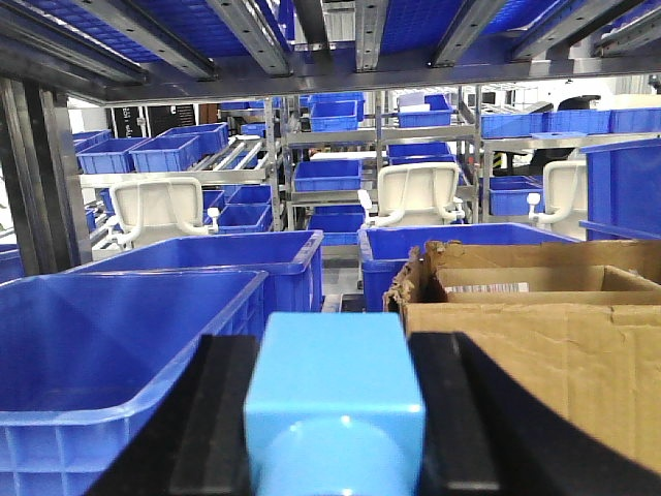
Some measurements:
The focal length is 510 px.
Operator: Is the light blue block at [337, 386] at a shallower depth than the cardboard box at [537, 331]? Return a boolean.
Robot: true
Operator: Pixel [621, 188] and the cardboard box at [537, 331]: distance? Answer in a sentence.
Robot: The direct distance between pixel [621, 188] and the cardboard box at [537, 331] works out to 588mm.
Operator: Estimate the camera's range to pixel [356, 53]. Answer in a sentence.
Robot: Pixel [356, 53] is at a depth of 832mm.
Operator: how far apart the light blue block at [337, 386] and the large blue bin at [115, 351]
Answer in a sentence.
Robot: A string stretched from the light blue block at [337, 386] to the large blue bin at [115, 351] would measure 664mm.
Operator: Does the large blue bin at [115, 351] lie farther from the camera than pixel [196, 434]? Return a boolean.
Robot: true
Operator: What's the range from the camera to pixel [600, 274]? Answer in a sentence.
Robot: The distance between the lens and pixel [600, 274] is 573mm.
